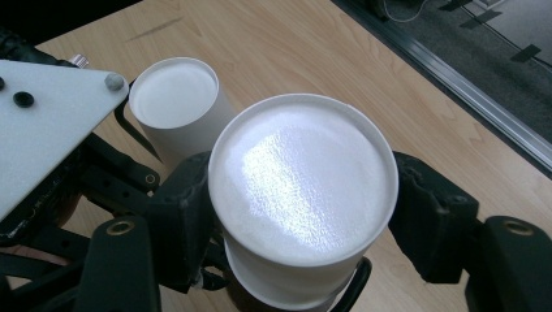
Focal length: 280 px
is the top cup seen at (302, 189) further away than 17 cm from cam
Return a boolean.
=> false
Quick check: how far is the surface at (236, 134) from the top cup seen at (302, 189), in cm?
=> 2.7 cm
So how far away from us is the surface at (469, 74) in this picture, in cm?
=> 117.5 cm
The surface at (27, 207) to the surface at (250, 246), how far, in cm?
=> 9.9 cm
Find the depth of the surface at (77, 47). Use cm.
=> 40.2 cm
